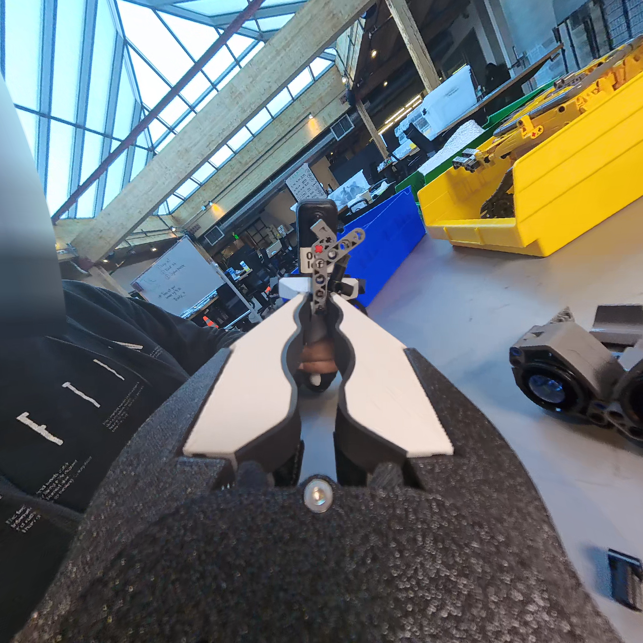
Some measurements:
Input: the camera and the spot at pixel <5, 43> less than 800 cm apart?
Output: Yes.
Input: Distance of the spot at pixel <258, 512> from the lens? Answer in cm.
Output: 4.9 cm.
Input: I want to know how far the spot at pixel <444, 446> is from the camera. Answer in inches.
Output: 2.5 in.
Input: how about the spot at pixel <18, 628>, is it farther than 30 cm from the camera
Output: No.
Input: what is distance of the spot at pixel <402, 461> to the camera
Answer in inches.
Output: 2.4 in.
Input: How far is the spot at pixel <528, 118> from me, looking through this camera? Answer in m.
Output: 0.278 m.
